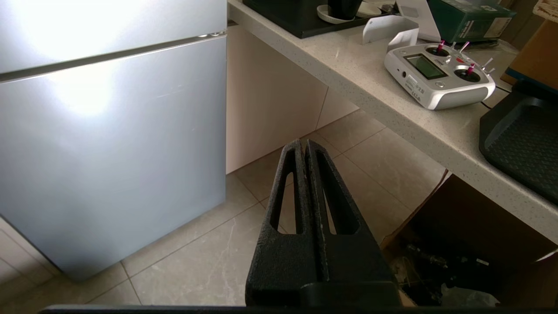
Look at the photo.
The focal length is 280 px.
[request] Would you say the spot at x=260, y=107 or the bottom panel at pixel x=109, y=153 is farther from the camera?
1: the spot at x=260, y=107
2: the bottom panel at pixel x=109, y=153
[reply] 1
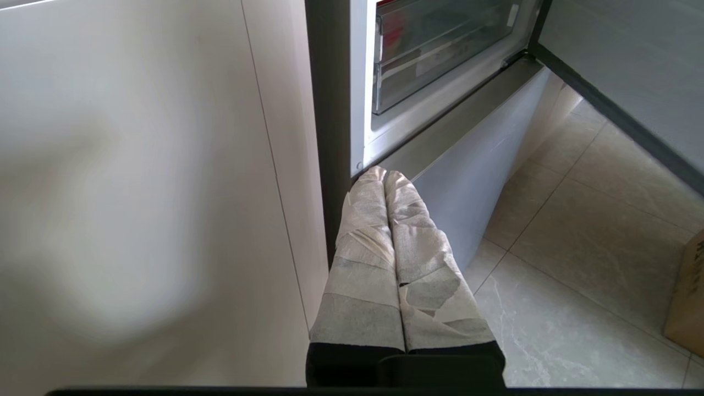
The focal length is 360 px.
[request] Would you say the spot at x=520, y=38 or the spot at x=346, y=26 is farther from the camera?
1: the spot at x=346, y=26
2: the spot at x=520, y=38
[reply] 2
